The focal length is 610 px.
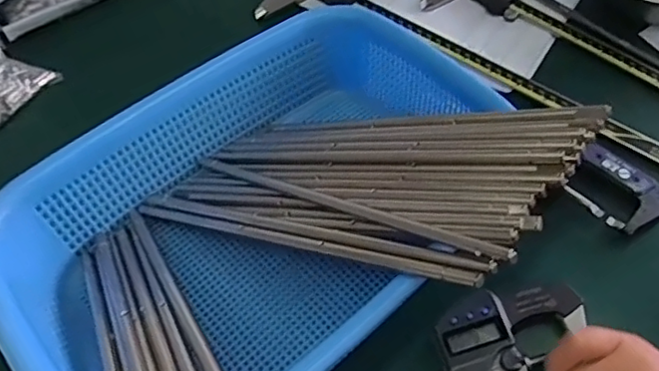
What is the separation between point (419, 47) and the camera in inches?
16.20

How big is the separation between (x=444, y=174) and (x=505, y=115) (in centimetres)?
5.4

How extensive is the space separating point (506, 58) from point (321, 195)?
215 mm

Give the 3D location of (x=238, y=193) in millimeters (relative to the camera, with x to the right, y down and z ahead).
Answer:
(-55, 5, 408)

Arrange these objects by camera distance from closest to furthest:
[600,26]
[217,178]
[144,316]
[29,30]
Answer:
1. [144,316]
2. [217,178]
3. [600,26]
4. [29,30]

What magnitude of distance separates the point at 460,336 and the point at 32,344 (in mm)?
218

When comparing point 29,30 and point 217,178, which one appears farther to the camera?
point 29,30

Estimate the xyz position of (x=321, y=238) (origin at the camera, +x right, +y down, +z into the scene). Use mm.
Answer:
(-3, 29, 353)

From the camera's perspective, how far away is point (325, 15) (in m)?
0.439

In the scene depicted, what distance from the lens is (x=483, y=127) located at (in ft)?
1.188

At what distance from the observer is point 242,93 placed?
1.489 feet

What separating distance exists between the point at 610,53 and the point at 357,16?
21.3 centimetres

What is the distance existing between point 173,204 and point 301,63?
5.19 inches

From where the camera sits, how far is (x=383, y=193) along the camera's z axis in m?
0.361

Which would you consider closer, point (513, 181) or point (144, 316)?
point (513, 181)

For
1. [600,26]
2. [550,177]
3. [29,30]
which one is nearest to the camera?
[550,177]

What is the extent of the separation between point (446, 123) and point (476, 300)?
0.110 metres

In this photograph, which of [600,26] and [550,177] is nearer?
[550,177]

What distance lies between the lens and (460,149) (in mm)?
360

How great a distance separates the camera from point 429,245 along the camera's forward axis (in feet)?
1.043

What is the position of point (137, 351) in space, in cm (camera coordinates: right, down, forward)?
(-9.4, 8.2, 33.6)

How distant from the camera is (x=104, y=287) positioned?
38.9 cm

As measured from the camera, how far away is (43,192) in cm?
40.2
